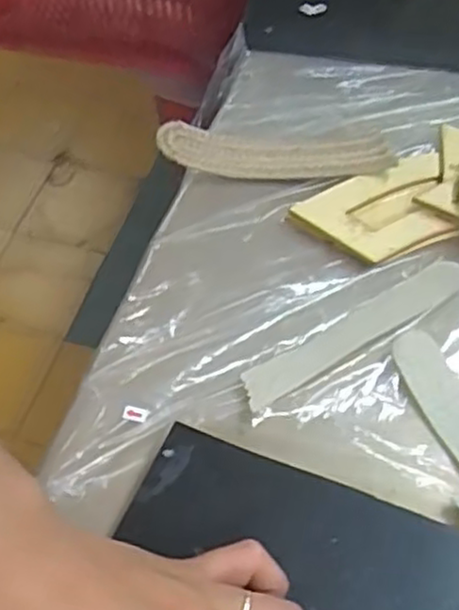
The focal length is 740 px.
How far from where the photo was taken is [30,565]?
0.811 ft

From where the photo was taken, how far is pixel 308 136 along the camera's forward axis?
483mm

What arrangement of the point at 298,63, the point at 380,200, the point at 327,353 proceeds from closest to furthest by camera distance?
the point at 327,353, the point at 380,200, the point at 298,63

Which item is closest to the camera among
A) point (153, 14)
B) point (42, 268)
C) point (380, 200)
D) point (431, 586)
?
point (431, 586)

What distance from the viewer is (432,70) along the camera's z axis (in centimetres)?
52.9

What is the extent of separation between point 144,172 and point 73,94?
0.216m

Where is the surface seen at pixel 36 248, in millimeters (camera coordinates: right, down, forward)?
(-367, -108, 1407)

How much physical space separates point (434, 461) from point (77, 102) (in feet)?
4.436

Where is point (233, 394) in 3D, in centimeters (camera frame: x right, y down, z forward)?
(0.2, 4.6, 37.5)

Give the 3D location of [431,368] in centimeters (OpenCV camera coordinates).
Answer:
(10.3, 3.3, 38.1)

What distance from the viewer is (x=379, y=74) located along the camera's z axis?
528 millimetres

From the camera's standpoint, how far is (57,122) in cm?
161.2

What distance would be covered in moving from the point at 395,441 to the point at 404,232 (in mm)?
131

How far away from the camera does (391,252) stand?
1.398ft

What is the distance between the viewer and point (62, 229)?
146.7 centimetres

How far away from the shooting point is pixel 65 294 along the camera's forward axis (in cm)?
136.7

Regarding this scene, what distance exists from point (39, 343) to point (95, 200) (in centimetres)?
35.7

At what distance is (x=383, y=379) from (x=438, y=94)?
226mm

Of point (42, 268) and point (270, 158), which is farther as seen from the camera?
point (42, 268)

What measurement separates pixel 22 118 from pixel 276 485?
1517mm

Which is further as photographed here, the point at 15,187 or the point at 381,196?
the point at 15,187

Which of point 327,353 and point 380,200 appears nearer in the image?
point 327,353

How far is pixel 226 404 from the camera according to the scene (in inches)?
14.66
